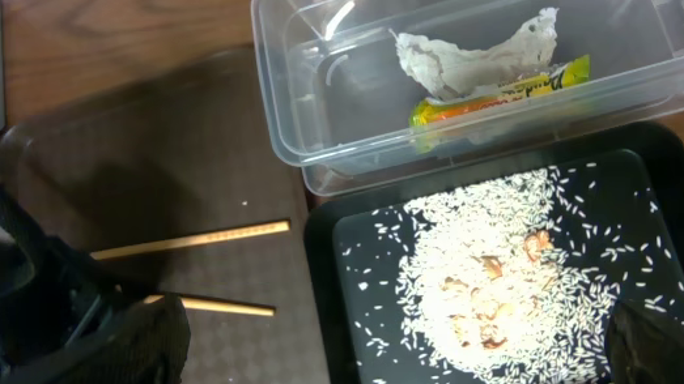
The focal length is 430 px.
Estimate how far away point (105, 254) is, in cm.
37.8
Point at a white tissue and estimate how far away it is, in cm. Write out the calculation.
Pixel: (449, 69)
Opposite edges: (404, 70), (556, 44)
Size in pixels = sqrt((556 - 404)^2 + (70 - 44)^2) = 154 px
Real size: about 11.8 cm
Distance = focal length * real size / size in pixels = 430 * 11.8 / 154 = 32.9 cm
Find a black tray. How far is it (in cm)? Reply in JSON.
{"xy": [644, 144], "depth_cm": 31.1}
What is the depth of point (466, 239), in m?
0.33
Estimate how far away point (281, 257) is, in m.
0.35
